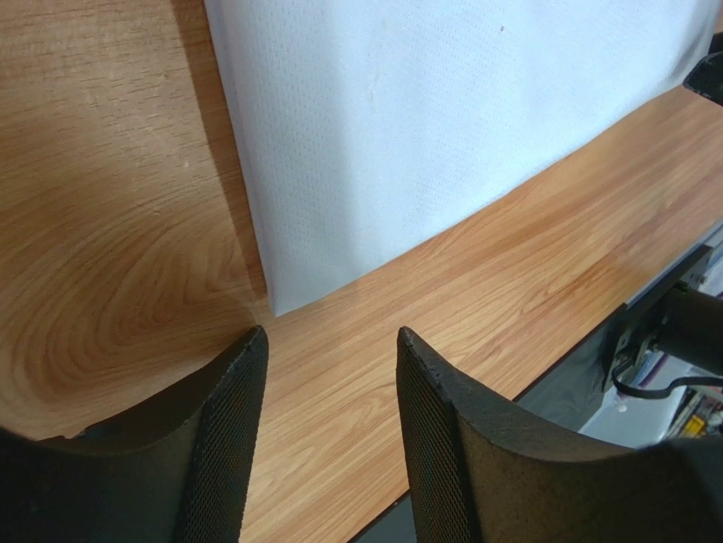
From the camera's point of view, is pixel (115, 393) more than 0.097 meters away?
yes

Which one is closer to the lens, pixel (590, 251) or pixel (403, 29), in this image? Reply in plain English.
Pixel (403, 29) is closer to the camera.

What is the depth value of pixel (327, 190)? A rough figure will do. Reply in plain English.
0.13 meters or so.

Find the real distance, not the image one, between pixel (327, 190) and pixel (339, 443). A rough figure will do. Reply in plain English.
Approximately 0.12 meters.

